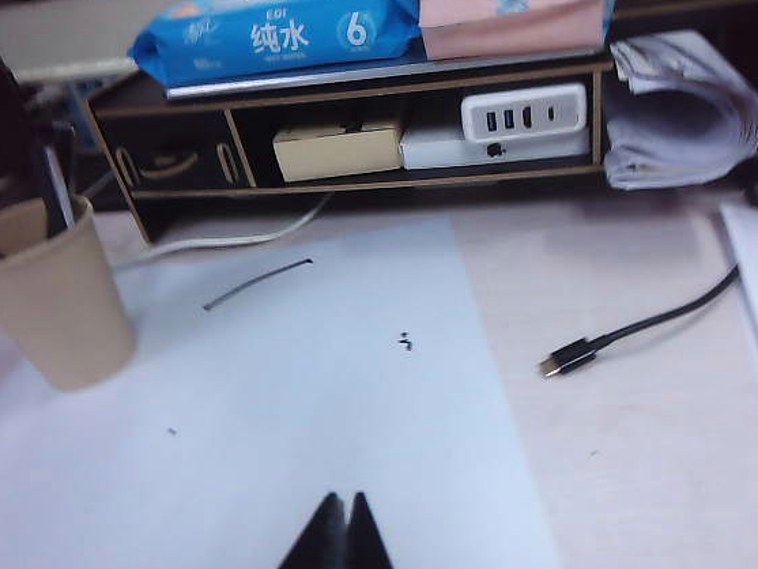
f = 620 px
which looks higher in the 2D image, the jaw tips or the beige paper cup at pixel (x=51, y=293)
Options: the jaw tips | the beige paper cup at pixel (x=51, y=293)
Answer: the beige paper cup at pixel (x=51, y=293)
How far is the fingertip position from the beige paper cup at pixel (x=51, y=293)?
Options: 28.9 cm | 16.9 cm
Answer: 28.9 cm
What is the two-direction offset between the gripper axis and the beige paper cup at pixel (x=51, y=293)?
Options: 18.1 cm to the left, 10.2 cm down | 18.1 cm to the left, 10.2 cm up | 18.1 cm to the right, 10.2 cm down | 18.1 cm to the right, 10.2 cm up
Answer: 18.1 cm to the left, 10.2 cm down
